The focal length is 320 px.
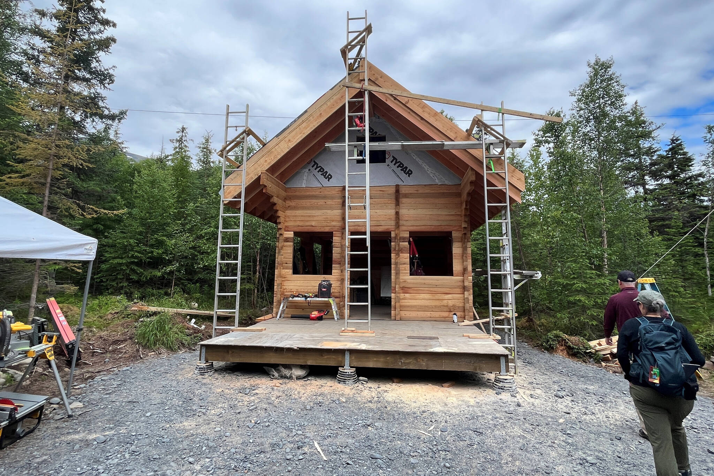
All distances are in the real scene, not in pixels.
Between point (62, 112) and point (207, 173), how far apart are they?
9.95m

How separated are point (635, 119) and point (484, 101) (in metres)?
9.70

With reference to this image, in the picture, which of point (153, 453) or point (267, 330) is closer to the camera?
point (153, 453)

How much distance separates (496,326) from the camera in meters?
5.13

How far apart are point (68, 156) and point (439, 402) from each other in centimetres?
1036

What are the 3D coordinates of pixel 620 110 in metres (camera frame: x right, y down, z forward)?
(9.72, -4.72, 11.73)

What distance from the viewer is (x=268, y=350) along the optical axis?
464cm

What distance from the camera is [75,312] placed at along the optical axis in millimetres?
8734

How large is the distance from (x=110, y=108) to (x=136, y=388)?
41.3ft

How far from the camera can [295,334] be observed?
547 centimetres

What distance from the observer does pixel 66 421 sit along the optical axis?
3258mm

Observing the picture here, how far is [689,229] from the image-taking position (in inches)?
518

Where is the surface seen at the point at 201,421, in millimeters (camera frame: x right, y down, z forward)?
(-1598, 1887, 3270)

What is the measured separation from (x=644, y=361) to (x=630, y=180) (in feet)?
63.5

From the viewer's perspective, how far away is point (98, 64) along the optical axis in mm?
11883

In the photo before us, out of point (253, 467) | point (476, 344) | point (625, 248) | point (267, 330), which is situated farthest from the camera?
point (625, 248)

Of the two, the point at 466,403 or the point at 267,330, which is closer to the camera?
the point at 466,403

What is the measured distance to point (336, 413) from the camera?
3500 mm

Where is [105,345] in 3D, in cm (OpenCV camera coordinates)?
(-486, 208, 616)

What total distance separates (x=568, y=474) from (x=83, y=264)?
1651cm

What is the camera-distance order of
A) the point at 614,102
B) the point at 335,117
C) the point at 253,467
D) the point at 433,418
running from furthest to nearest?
1. the point at 614,102
2. the point at 335,117
3. the point at 433,418
4. the point at 253,467

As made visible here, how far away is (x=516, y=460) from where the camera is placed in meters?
2.63

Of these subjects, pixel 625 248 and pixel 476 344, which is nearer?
pixel 476 344
